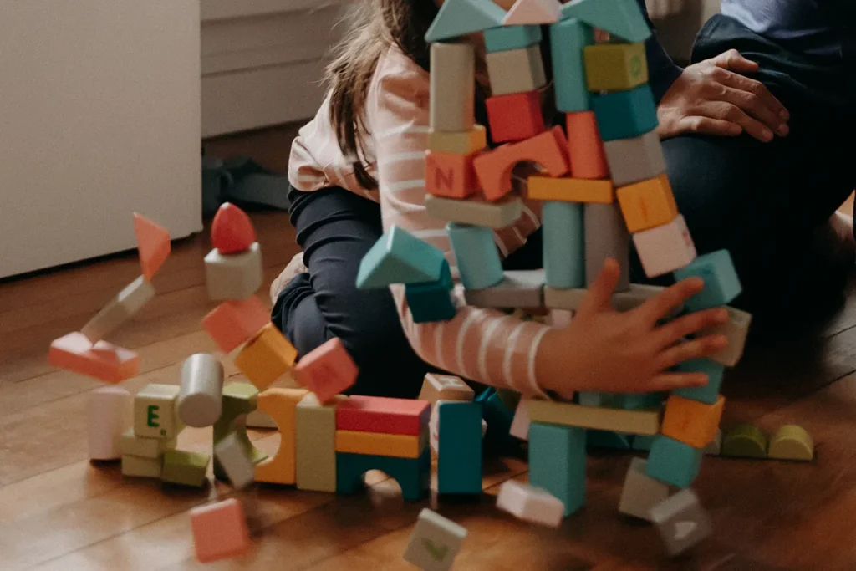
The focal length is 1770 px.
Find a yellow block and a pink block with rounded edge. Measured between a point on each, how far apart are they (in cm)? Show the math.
Yellow block: pixel (381, 443), depth: about 118.0 cm
Pink block with rounded edge: pixel (94, 358), depth: about 120.5 cm
Offset across the image: about 20.4 cm
Depth offset = 120.5 - 118.0 = 2.5 cm
Total distance = sqrt(offset across the image^2 + depth offset^2) = sqrt(20.4^2 + 2.5^2) = 20.6 cm
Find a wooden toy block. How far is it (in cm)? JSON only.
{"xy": [596, 418], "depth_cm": 109.9}
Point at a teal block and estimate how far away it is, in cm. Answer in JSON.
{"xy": [559, 462], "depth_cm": 110.2}
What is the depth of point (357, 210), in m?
1.45
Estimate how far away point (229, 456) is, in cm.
118.8
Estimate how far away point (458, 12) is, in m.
1.04
